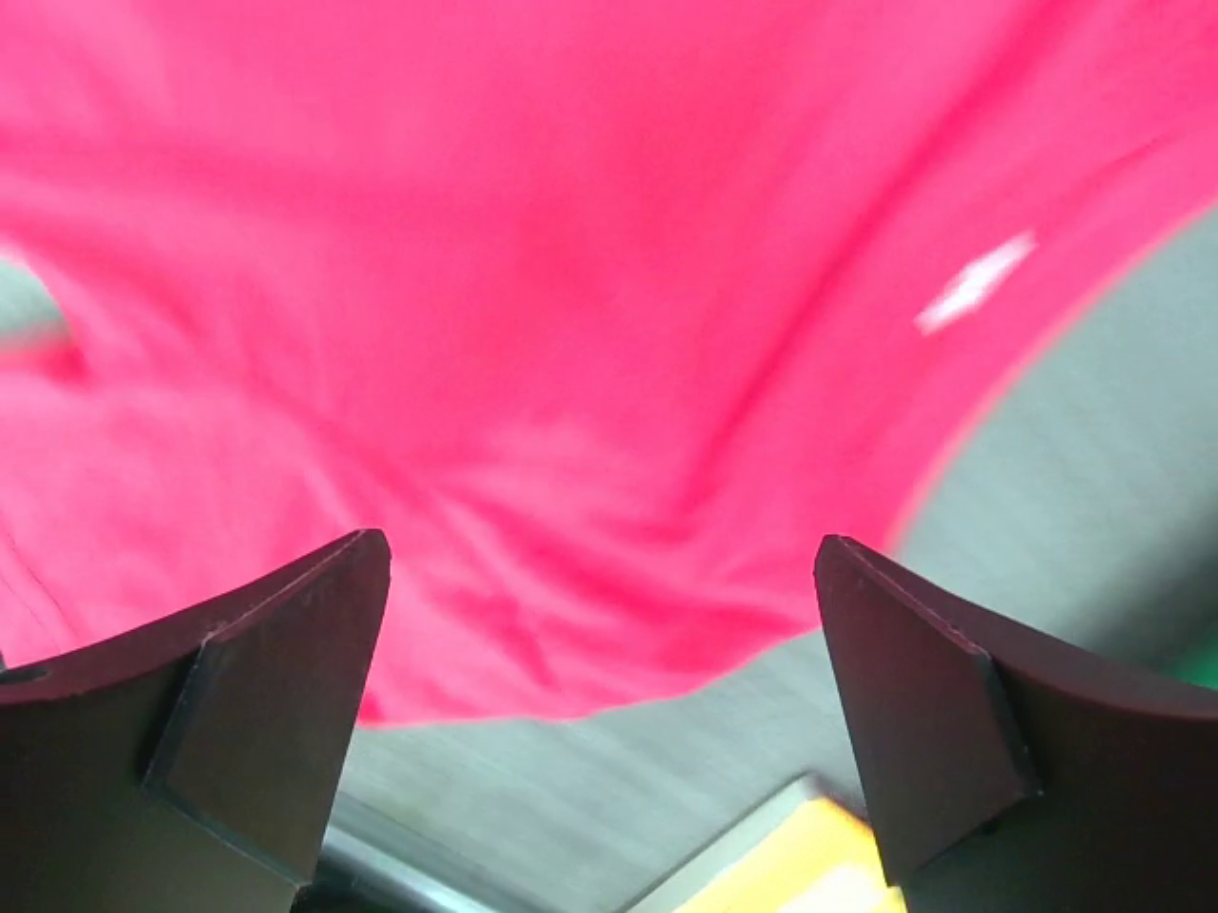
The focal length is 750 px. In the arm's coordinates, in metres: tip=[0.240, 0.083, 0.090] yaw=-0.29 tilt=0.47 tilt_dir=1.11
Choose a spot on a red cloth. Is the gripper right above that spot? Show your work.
Red cloth: at (543, 290)
Where the gripper would land: (578, 408)
Offset right in the image ≈ -0.010 m
Offset up in the image ≈ 0.036 m
Image right, in the arm's axes = (cos(yaw), sin(yaw)) = (cos(-0.29), sin(-0.29)) = (0.958, -0.286)
Image up, in the arm's axes = (-sin(yaw), cos(yaw)) = (0.286, 0.958)
Move = offset right · image right + offset up · image up = -0.010 · (0.958, -0.286) + 0.036 · (0.286, 0.958) = (0.001, 0.037) m
Target = tip + move = (0.240, 0.083) + (0.001, 0.037) = (0.241, 0.120) m
Length of the move = √(0.001² + 0.037²) = 0.037 m
Lined up (within 0.02 m)? 0.037 ≥ 0.02, so no
